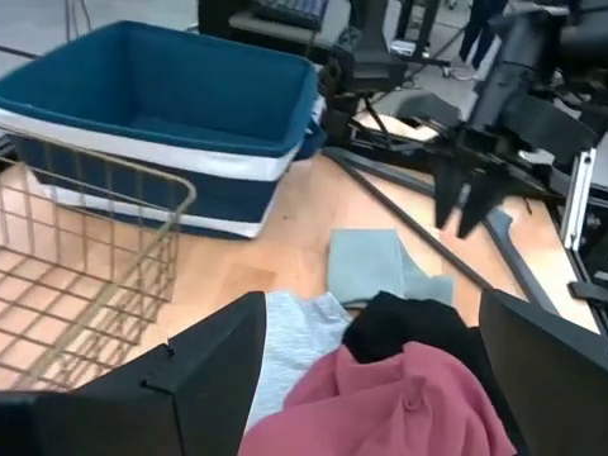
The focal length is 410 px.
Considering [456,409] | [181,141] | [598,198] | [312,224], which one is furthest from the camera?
[598,198]

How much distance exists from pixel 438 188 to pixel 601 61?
0.158 metres

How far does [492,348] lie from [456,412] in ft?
0.553

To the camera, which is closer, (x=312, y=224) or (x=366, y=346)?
(x=366, y=346)

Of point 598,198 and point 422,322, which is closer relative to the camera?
point 422,322

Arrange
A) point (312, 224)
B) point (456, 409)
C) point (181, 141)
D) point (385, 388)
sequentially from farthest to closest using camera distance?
point (312, 224) > point (181, 141) > point (385, 388) > point (456, 409)

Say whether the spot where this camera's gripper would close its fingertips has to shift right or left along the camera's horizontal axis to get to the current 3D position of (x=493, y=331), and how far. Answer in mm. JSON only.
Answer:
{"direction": "right", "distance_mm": 28}

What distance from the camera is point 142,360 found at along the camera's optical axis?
0.070 metres

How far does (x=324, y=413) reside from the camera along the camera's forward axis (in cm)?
28.1

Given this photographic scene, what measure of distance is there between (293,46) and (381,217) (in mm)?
504

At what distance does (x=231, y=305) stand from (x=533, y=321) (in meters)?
0.066

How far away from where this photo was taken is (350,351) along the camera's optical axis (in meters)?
0.329

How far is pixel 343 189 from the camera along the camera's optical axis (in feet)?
1.935

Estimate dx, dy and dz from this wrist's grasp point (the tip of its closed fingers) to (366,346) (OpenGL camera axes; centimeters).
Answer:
(3.3, -7.5, -21.7)

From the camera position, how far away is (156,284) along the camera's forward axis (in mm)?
414

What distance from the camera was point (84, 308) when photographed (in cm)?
38.2

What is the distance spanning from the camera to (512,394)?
87 mm

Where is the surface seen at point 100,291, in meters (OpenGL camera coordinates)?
(-0.191, -0.061, -0.398)

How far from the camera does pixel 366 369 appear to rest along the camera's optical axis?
11.60 inches

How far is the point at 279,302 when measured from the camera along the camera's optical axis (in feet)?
1.284

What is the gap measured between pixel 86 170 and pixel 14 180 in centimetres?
16.1

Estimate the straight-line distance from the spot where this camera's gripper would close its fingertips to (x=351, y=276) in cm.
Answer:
32.7

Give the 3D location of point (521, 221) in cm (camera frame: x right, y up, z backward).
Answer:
(32.6, 1.0, -59.3)

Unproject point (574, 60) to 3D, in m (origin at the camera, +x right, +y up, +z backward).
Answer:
(0.218, 0.135, -0.315)

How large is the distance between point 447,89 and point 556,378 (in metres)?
3.708

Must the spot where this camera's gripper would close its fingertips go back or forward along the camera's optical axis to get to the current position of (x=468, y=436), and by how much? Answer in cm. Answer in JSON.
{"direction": "forward", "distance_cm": 12.5}

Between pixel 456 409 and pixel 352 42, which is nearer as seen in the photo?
pixel 456 409
